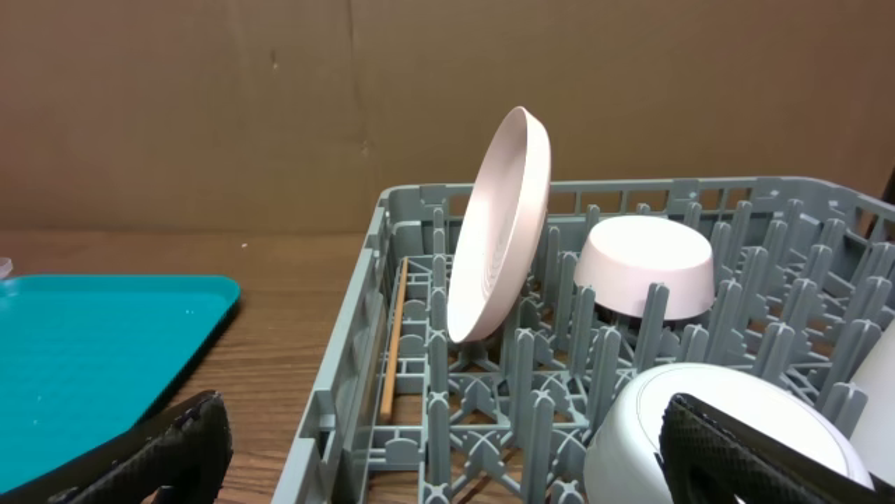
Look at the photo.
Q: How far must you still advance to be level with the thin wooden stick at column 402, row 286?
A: Roughly 0.328m ahead of the tips.
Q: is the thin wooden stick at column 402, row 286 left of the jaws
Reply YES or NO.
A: YES
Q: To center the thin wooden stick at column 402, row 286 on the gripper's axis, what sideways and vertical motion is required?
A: It's 0.044m left and 0.151m down in the gripper's frame.
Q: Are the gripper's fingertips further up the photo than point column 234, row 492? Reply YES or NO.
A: YES.
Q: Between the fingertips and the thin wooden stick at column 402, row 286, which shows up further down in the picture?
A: In the picture, the fingertips appear further down.
